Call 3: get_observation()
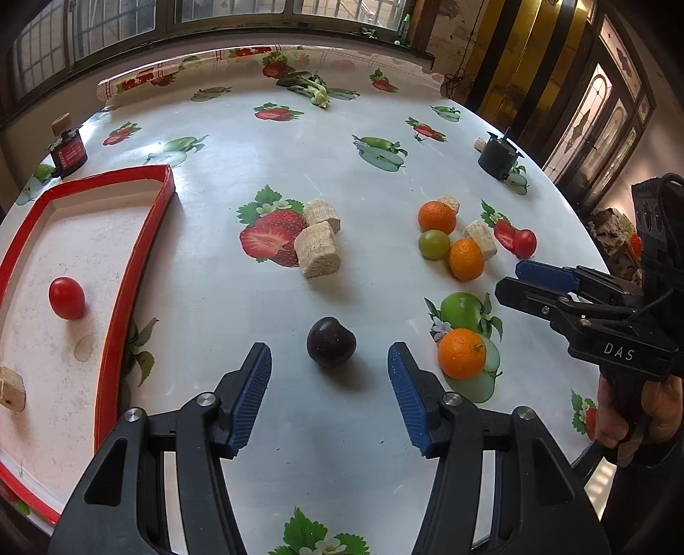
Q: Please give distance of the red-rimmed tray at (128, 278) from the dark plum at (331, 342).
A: About 134mm.
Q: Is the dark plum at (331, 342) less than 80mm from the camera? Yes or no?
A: No.
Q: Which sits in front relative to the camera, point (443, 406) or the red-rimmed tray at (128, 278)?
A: Point (443, 406).
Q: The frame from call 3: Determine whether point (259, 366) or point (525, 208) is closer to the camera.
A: Point (259, 366).
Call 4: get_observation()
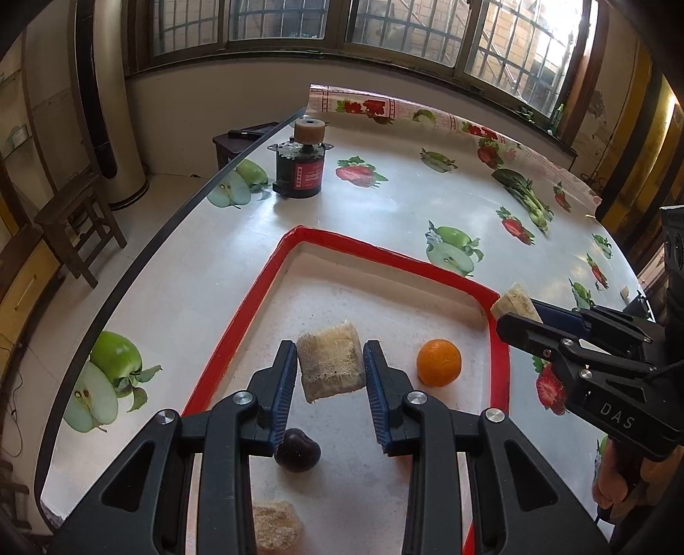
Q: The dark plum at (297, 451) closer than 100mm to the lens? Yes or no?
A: No.
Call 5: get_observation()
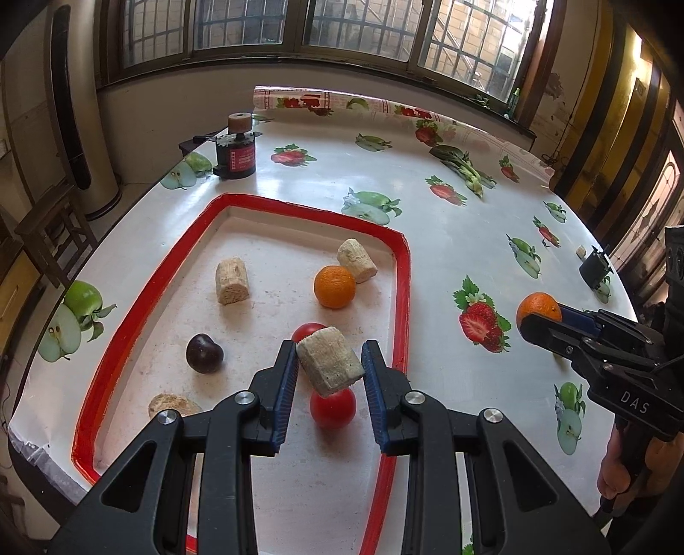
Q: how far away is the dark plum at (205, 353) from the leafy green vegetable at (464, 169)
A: About 547mm.
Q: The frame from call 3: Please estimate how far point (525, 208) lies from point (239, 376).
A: About 439mm.
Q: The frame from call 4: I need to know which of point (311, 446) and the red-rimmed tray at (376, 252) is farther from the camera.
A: The red-rimmed tray at (376, 252).
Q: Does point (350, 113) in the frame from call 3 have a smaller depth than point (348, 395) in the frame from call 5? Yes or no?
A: No.
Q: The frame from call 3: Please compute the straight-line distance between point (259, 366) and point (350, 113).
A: About 421mm.
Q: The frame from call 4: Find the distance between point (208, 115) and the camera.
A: About 1217mm.
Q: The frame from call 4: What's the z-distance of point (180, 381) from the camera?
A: About 161mm.
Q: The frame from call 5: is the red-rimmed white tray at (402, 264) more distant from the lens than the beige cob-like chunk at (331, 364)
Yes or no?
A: Yes.
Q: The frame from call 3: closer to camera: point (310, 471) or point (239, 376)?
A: Point (239, 376).
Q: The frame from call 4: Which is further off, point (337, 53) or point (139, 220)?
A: Point (139, 220).
